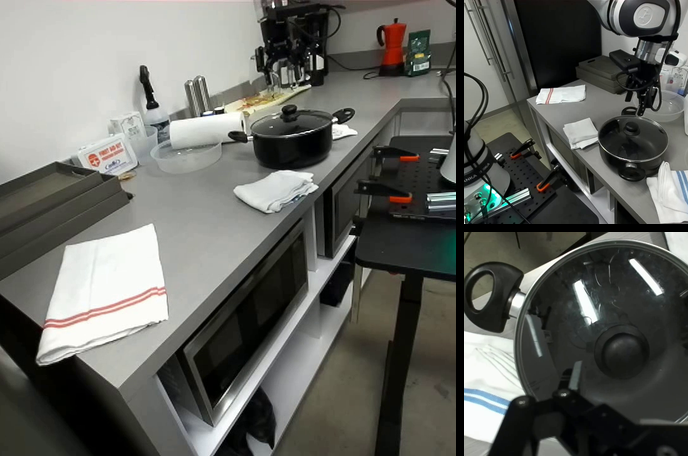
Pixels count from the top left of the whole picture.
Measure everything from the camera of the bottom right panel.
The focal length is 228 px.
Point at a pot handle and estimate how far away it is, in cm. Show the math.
Pixel: (513, 285)
Endpoints: (479, 326), (504, 263)
Size in pixels = sqrt((504 - 479)^2 + (326 - 263)^2) = 68 px
Real size ≈ 7.9 cm
Depth = focal length * real size / size in pixels = 228 * 7.9 / 68 = 26.5 cm
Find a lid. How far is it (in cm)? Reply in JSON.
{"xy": [666, 313], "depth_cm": 26.6}
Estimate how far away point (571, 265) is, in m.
0.26
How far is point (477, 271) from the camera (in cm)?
25.5
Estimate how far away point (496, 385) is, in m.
0.35
